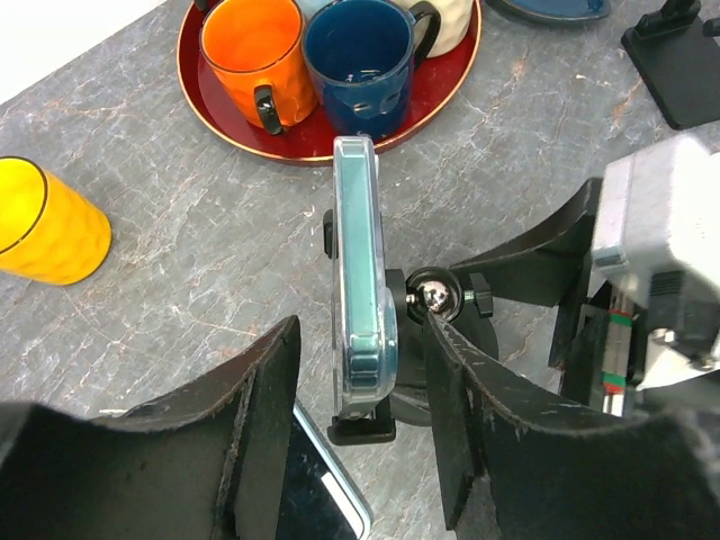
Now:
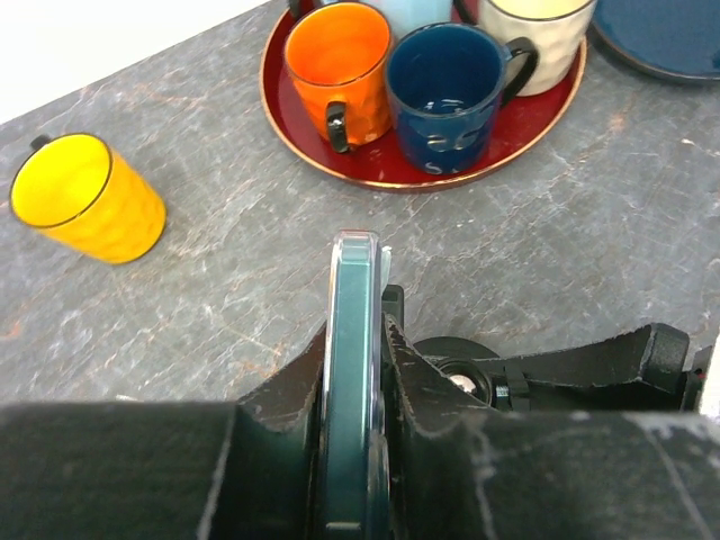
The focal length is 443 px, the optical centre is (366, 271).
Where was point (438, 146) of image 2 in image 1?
[364, 113]
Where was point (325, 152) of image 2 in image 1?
[257, 139]
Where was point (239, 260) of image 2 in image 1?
[195, 256]
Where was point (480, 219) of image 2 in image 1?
[416, 175]
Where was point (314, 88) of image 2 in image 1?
[237, 75]
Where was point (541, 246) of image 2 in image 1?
[474, 190]
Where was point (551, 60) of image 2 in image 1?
[452, 19]
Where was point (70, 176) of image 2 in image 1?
[0, 203]
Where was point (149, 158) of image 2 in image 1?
[78, 174]
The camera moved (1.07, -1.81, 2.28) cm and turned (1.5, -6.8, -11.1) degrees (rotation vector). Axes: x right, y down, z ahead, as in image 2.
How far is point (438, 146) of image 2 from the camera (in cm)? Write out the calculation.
In image 1: (364, 113)
Lens distortion: small
With the camera's turn undone = (364, 113) rotated by (-1.5, 6.8, 11.1) degrees = (446, 132)
Parallax in y = 132 - 146 = -14 px
Pixels from centre = 132 - 271 = -139 px
Depth = (focal length * move down - pixels from centre * move ahead) / parallax = (443 * (-1.81) - (-139) * 2.28) / (-14) = (-801.83 - (-316.92)) / (-14) = -484.91 / (-14) = 34.6 cm
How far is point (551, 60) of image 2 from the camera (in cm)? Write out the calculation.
In image 1: (452, 19)
Lens distortion: small
With the camera's turn undone = (452, 19) rotated by (-1.5, 6.8, 11.1) degrees = (554, 52)
Parallax in y = 52 - 60 = -8 px, too small to triangulate
Depth: about 35.4 cm
